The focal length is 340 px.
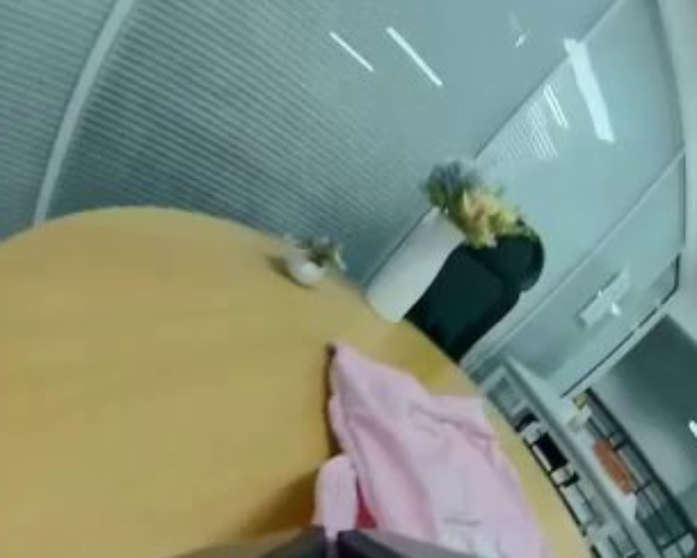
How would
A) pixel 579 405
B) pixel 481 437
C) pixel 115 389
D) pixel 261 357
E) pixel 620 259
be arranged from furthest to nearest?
pixel 620 259 > pixel 579 405 > pixel 481 437 > pixel 261 357 > pixel 115 389

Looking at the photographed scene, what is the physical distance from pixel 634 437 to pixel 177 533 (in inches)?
170.75

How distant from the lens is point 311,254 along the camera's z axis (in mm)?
527

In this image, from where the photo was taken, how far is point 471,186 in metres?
0.60

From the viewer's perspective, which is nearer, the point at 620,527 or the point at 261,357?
the point at 261,357

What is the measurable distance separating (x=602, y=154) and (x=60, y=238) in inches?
73.89

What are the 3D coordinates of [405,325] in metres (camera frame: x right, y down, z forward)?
(0.132, 0.105, 0.785)

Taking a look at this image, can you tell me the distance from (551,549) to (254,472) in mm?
478

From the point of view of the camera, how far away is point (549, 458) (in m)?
1.89

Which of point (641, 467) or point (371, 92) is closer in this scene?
point (371, 92)

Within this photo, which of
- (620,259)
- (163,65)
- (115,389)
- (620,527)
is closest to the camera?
(115,389)

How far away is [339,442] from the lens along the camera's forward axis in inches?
10.84

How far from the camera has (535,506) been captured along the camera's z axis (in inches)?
18.16

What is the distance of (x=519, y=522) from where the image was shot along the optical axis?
355 mm

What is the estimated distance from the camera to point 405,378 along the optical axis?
0.43m

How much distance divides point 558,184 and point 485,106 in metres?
0.57

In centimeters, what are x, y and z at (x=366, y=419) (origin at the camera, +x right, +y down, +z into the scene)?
(1.8, 13.0, 30.1)

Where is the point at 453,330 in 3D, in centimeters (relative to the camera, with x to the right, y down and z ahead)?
(31.0, 14.4, 98.7)

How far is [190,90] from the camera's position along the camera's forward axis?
78.5 cm

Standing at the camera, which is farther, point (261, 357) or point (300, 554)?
point (261, 357)

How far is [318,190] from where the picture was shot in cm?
106.9

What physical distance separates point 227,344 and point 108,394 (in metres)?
0.13

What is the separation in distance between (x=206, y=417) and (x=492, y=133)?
127.8 cm
